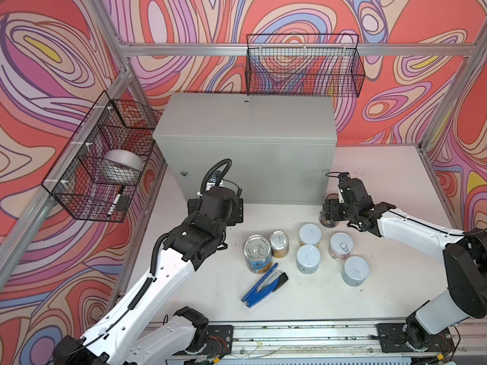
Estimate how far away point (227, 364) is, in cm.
70.9
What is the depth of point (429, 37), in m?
0.937
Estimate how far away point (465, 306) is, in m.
0.476
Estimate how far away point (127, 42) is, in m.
0.904
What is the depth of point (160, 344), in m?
0.532
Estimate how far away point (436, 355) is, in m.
0.727
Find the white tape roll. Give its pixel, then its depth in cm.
(116, 165), 70.3 cm
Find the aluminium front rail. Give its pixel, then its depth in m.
(265, 352), 0.734 m
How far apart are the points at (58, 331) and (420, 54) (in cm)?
136.8
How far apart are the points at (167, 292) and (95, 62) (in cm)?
74.1
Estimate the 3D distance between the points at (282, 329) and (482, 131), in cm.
90.4
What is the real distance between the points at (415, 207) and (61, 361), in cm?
106.0
